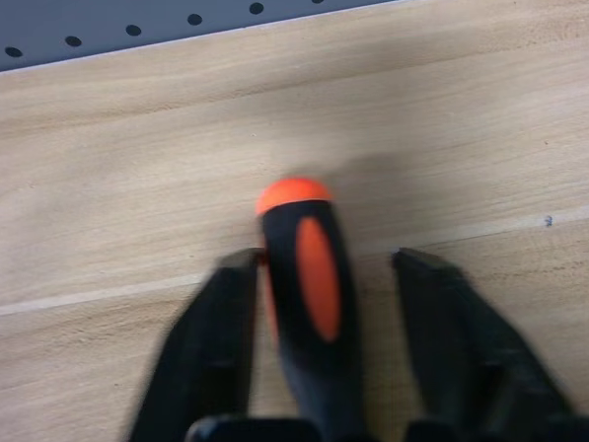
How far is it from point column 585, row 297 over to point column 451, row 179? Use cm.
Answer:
~5.5 cm
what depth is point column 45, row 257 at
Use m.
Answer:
~0.139 m
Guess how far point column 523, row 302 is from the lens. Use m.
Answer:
~0.119 m
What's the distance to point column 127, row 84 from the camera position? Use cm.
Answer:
~16.4 cm
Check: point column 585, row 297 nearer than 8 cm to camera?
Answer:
no
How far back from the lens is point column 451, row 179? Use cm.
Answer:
~13.8 cm
